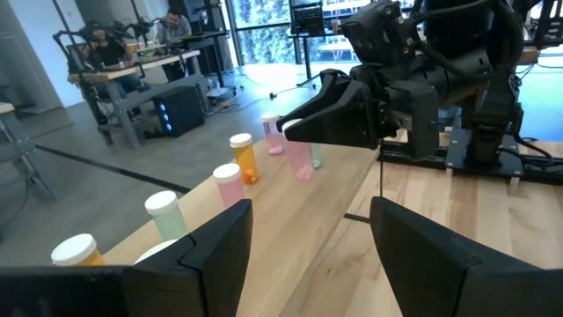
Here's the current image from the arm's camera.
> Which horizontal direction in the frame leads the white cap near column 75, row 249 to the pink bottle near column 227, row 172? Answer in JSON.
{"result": "right"}
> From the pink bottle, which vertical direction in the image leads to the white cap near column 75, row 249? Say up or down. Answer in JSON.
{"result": "down"}
